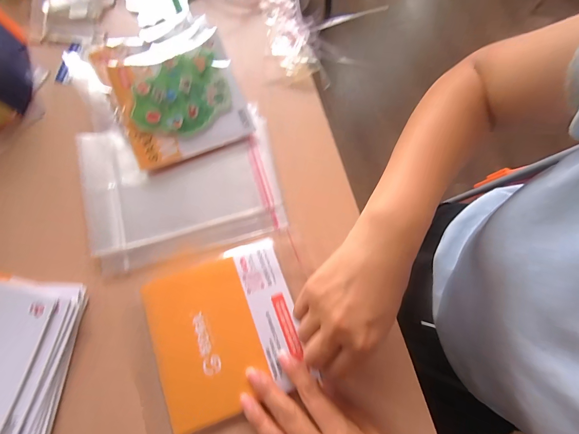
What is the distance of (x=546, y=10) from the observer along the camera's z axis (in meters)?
1.37

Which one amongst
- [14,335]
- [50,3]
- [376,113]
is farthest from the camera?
[376,113]

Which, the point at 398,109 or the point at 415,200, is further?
the point at 398,109

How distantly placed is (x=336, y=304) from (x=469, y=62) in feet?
0.83

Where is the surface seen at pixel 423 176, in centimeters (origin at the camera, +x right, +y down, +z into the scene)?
(11.3, -3.4, 24.5)

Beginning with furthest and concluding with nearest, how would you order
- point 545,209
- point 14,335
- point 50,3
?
point 50,3
point 14,335
point 545,209

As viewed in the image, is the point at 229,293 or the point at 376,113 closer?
the point at 229,293

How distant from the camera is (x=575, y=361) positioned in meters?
0.19

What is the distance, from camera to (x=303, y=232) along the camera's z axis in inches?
11.83

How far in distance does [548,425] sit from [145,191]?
0.41 metres

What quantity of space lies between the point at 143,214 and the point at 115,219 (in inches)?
1.13

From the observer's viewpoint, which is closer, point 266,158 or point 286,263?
point 286,263

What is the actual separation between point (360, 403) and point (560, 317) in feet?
0.54

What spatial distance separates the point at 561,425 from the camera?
0.664 ft

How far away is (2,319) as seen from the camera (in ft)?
0.94

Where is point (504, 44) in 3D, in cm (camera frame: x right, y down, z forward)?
(19.4, -15.6, 26.3)

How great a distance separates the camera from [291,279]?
283 millimetres

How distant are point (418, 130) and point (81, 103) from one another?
386mm

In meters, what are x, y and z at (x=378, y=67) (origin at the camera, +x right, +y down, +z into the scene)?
(0.366, -0.612, 1.194)

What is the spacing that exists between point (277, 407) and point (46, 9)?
553 mm

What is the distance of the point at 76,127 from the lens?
352mm

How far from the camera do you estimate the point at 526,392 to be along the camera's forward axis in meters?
0.23

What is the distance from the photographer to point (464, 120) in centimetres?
25.7
